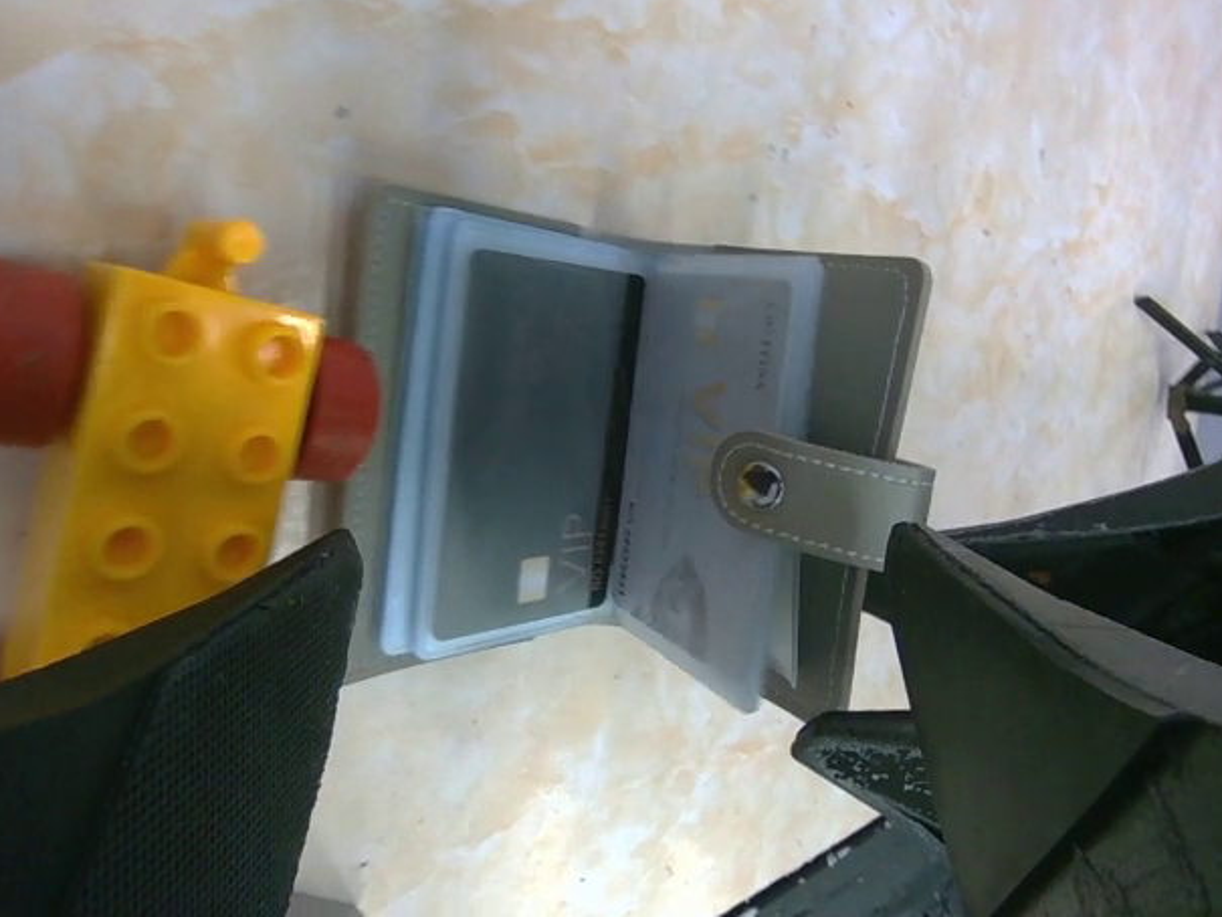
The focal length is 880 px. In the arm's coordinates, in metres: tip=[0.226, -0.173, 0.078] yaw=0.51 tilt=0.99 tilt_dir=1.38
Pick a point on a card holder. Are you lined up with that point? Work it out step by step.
Card holder: at (861, 352)
Going straight down, the gripper lands at: (444, 488)
Error right in the image ≈ 0.056 m
Error up in the image ≈ 0.031 m
Image right, in the arm's axes = (cos(yaw), sin(yaw)) = (cos(0.51), sin(0.51)) = (0.873, 0.488)
Image up, in the arm's axes = (-sin(yaw), cos(yaw)) = (-0.488, 0.873)
Move = error right × image right + error up × image up = 0.056 × (0.873, 0.488) + 0.031 × (-0.488, 0.873) = (0.034, 0.054) m
Target = tip + move = (0.226, -0.173) + (0.034, 0.054) = (0.260, -0.119) m
Length of the move = √(0.034² + 0.054²) = 0.064 m
Lined up (within 0.02 m)? 0.064 ≥ 0.02, so no
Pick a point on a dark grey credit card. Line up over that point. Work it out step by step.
Dark grey credit card: at (552, 312)
Going straight down, the gripper lands at: (444, 488)
Error right in the image ≈ 0.027 m
Error up in the image ≈ 0.038 m
Image right, in the arm's axes = (cos(yaw), sin(yaw)) = (cos(0.51), sin(0.51)) = (0.873, 0.488)
Image up, in the arm's axes = (-sin(yaw), cos(yaw)) = (-0.488, 0.873)
Move = error right × image right + error up × image up = 0.027 × (0.873, 0.488) + 0.038 × (-0.488, 0.873) = (0.005, 0.046) m
Target = tip + move = (0.226, -0.173) + (0.005, 0.046) = (0.231, -0.127) m
Length of the move = √(0.005² + 0.046²) = 0.046 m
Lined up already (within 0.02 m)? 0.046 ≥ 0.02, so no
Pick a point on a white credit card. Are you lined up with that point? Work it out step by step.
White credit card: at (730, 301)
Going straight down, the gripper lands at: (444, 488)
Error right in the image ≈ 0.052 m
Error up in the image ≈ 0.040 m
Image right, in the arm's axes = (cos(yaw), sin(yaw)) = (cos(0.51), sin(0.51)) = (0.873, 0.488)
Image up, in the arm's axes = (-sin(yaw), cos(yaw)) = (-0.488, 0.873)
Move = error right × image right + error up × image up = 0.052 × (0.873, 0.488) + 0.040 × (-0.488, 0.873) = (0.026, 0.060) m
Target = tip + move = (0.226, -0.173) + (0.026, 0.060) = (0.252, -0.113) m
Length of the move = √(0.026² + 0.060²) = 0.065 m
Lined up (within 0.02 m)? 0.065 ≥ 0.02, so no
